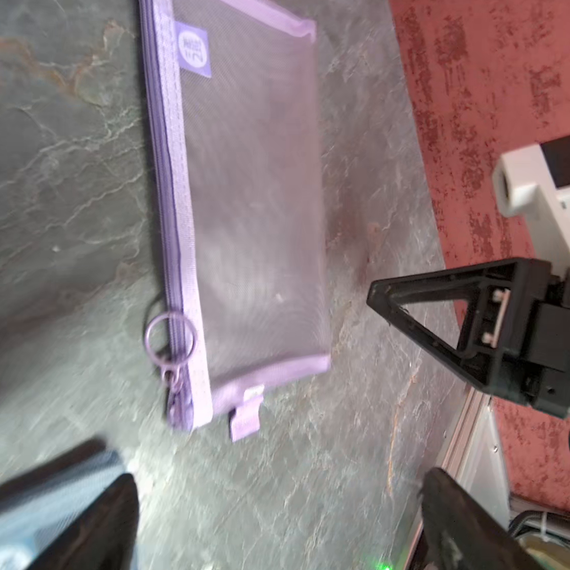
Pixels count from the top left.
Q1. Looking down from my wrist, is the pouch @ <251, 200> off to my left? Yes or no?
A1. Yes

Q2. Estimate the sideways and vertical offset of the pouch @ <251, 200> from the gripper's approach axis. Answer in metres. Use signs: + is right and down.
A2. (-0.018, -0.042)

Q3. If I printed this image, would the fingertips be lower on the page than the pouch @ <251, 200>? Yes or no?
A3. Yes

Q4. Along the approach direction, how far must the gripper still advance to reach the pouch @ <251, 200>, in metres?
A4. 0.141

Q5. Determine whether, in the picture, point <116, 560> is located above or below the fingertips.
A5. Below

